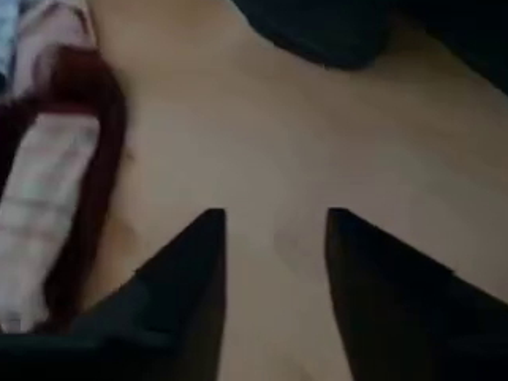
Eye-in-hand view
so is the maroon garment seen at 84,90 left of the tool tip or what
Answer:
yes
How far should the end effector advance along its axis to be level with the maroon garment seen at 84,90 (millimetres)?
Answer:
281 millimetres
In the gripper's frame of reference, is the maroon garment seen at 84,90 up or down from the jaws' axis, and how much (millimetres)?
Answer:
46 millimetres down
